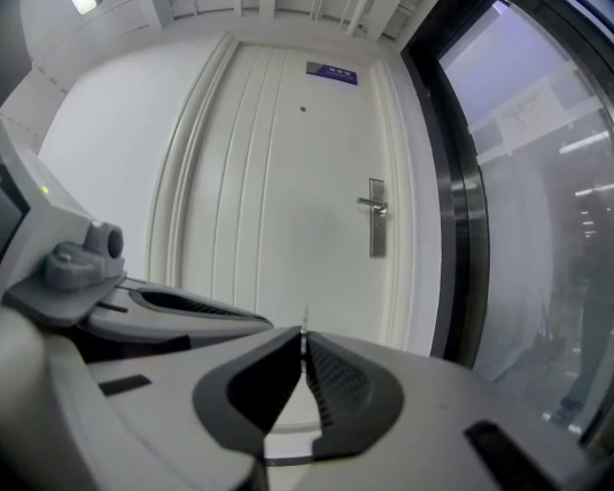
The camera's distance to pixel [397, 219] comes out to 64.7 centimeters.
The camera's distance to pixel [194, 109] comes out to 52.3 centimeters.
The camera's distance to pixel [401, 129] comes out to 66.1 centimeters.
The camera's distance to pixel [230, 99] comes out to 58.5 centimeters.
The camera's distance to pixel [402, 246] comes out to 63.9 centimeters.
The camera's distance to pixel [315, 279] comes out to 61.4 centimeters.
From where the picture was taken, pixel [448, 282] is about 64.1 centimeters away.
Measured in 3D, the distance from pixel [194, 109] to pixel [230, 99] is 16.3 centimeters.
